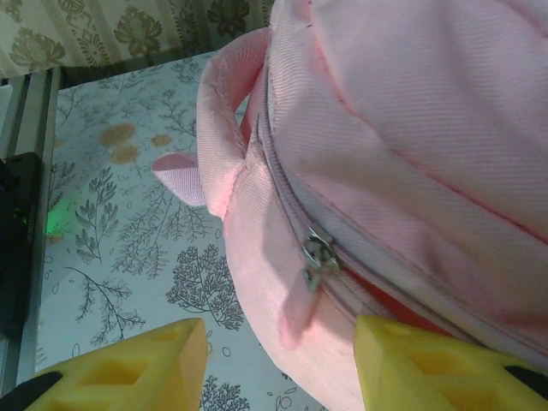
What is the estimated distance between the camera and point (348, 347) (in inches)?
3.78

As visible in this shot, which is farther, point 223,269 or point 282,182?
point 223,269

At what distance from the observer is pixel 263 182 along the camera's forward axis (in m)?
0.11

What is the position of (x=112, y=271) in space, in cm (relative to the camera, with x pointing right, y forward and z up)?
(-12.2, 24.7, -5.0)

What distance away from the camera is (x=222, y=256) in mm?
249

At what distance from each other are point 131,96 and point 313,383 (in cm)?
40.9

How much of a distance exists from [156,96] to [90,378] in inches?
15.76

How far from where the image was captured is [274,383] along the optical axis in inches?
7.48

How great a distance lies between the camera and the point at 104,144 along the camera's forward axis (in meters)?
0.35

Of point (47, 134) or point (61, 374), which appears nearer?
point (61, 374)

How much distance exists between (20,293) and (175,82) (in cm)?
29.8

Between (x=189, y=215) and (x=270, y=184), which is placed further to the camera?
(x=189, y=215)

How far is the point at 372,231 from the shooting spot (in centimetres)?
9.0

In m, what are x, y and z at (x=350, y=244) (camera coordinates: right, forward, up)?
(0.020, 0.091, -0.011)

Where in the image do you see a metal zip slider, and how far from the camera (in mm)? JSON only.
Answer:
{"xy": [314, 253], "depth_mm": 95}

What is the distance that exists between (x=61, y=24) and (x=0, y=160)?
0.25 m

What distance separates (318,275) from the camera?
3.77 inches

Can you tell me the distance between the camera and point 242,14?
0.53 meters
